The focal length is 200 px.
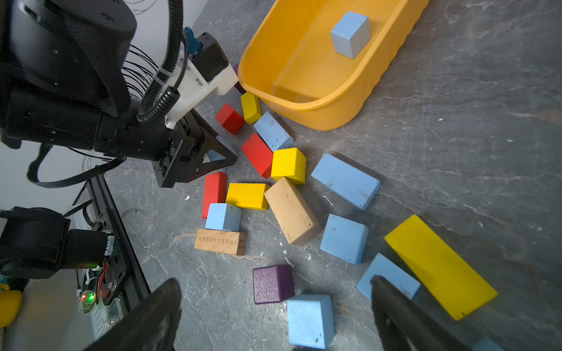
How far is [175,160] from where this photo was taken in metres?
0.20

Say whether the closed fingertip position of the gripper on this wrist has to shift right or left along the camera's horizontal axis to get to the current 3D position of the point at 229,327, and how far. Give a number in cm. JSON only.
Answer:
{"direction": "left", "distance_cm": 5.2}

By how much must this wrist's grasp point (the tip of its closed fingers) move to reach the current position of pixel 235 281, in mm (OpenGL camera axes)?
(-47, -68, -137)

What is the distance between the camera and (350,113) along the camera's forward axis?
20.3 centimetres

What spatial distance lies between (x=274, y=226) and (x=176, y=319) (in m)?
0.14

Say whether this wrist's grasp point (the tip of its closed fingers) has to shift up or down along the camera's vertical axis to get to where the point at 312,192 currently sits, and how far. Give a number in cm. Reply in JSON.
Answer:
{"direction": "up", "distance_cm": 3.2}

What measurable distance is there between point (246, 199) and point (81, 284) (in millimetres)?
382

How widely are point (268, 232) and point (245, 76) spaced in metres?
0.18

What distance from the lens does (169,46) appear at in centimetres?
14.6

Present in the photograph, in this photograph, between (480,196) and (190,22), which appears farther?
(190,22)

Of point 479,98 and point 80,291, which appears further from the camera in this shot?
point 80,291

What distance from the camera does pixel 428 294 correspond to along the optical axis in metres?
0.15

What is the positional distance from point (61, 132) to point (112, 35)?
89 mm

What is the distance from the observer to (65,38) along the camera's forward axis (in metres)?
0.12

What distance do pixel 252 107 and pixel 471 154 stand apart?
250mm

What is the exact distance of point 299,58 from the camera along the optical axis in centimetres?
29.3

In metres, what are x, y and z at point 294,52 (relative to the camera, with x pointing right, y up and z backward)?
(0.029, 0.170, -0.295)

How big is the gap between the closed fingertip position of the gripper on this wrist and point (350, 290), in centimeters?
11.2

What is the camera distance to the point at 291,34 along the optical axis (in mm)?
283

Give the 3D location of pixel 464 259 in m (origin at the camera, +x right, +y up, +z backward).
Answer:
(0.140, -0.058, -0.144)

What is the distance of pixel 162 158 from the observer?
21.7 centimetres

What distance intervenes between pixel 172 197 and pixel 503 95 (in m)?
0.43

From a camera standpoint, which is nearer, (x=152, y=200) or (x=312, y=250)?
(x=312, y=250)

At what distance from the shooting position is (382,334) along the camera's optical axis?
0.09 meters

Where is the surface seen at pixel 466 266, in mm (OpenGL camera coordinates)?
(129, -57, -132)

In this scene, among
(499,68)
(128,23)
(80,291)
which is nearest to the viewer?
(128,23)

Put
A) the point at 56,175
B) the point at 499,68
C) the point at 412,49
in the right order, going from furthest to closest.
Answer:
the point at 56,175, the point at 412,49, the point at 499,68
